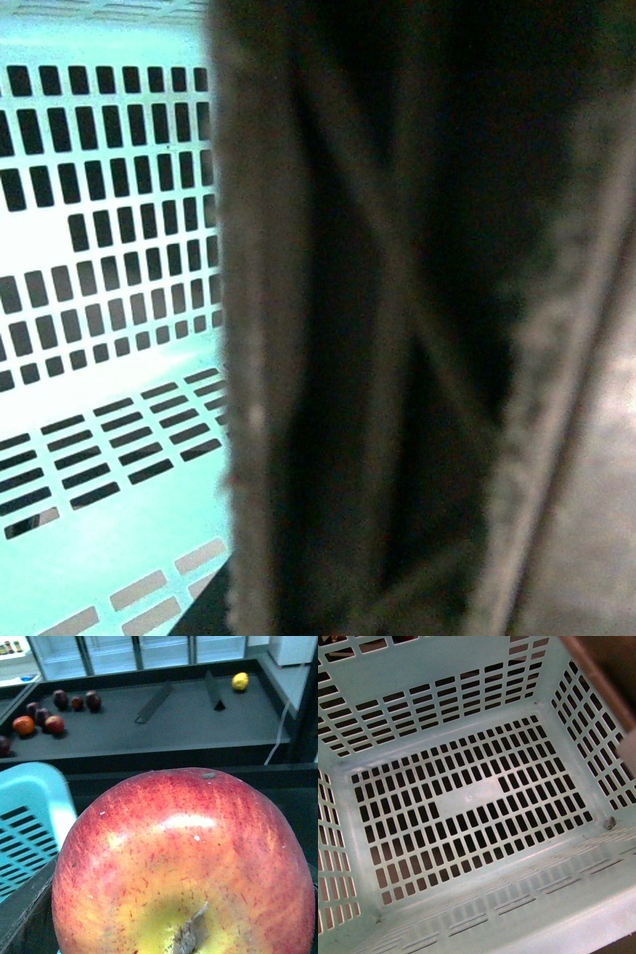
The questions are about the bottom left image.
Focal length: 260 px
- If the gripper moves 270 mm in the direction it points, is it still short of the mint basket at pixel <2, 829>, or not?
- No.
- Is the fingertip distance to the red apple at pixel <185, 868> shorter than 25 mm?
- No.
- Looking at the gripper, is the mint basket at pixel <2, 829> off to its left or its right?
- Left.
